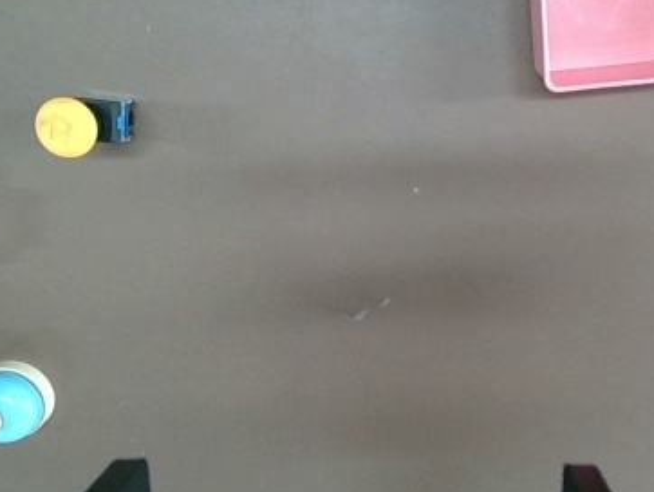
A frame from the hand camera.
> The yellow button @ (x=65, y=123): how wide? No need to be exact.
40 mm
